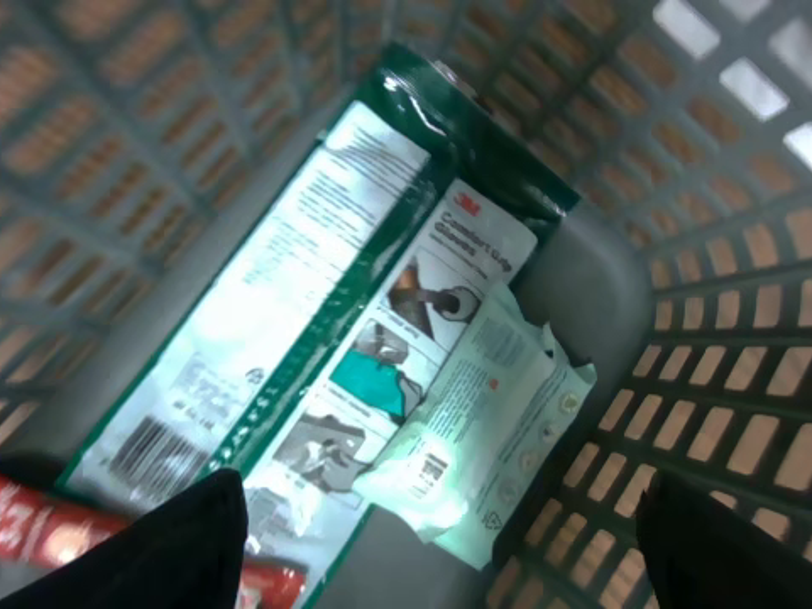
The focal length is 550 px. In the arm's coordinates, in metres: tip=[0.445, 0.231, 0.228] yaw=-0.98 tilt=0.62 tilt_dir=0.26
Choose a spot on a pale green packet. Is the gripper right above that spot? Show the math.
Pale green packet: pixel (504, 374)
Where the gripper would land: (349, 417)
Offset right in the image ~ 0.079 m
Offset up in the image ~ 0.023 m
Image right, in the arm's axes = (cos(yaw), sin(yaw)) = (cos(-0.98), sin(-0.98)) = (0.557, -0.830)
Image up, in the arm's axes = (-sin(yaw), cos(yaw)) = (0.830, 0.557)
Move = offset right * image right + offset up * image up = 0.079 * (0.557, -0.830) + 0.023 * (0.830, 0.557) = (0.063, -0.053) m
Target = tip + move = (0.445, 0.231) + (0.063, -0.053) = (0.508, 0.178) m
Distance to move = sqrt(0.063**2 + (-0.053)**2) = 0.082 m
Lined up (within 0.02 m)? 0.082 >= 0.02, so no
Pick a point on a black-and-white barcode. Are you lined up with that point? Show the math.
Black-and-white barcode: pixel (158, 462)
Where the gripper would land: (349, 417)
Offset right in the image ~ -0.090 m
Offset up in the image ~ -0.021 m
Image right, in the arm's axes = (cos(yaw), sin(yaw)) = (cos(-0.98), sin(-0.98)) = (0.557, -0.830)
Image up, in the arm's axes = (-sin(yaw), cos(yaw)) = (0.830, 0.557)
Move = offset right * image right + offset up * image up = -0.090 * (0.557, -0.830) + (-0.021) * (0.830, 0.557) = (-0.068, 0.063) m
Target = tip + move = (0.445, 0.231) + (-0.068, 0.063) = (0.377, 0.294) m
Distance to move = sqrt((-0.068)**2 + 0.063**2) = 0.093 m
Lined up (within 0.02 m)? 0.093 >= 0.02, so no
